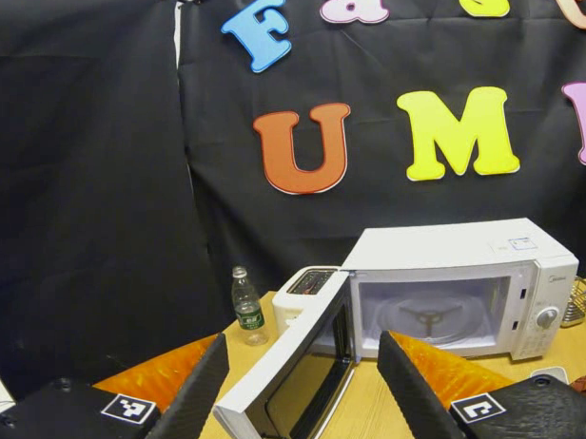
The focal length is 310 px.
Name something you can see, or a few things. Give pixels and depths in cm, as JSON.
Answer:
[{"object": "white boxy microwave oven", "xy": [461, 286], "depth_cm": 57.4}]

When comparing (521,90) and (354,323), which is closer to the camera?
(354,323)

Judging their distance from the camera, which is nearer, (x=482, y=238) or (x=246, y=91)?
(x=482, y=238)

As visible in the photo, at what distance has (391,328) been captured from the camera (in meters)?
0.543

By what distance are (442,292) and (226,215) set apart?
0.689 meters

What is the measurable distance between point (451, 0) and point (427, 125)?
0.504 m

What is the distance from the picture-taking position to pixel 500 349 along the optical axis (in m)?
0.400

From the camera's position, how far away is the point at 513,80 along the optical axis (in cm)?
61.9

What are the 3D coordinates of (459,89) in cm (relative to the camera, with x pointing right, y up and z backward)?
(47.2, 41.5, -69.3)

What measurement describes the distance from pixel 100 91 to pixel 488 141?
3.763 feet

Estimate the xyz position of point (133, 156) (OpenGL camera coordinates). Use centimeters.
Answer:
(-48.0, 20.7, -80.2)

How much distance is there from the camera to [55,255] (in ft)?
2.150

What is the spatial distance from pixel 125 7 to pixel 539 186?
4.871 ft

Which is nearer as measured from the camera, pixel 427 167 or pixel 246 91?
pixel 427 167

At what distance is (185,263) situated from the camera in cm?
93.1

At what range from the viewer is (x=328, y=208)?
88.1 centimetres

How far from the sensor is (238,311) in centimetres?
60.2

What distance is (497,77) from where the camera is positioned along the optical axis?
63.9 centimetres
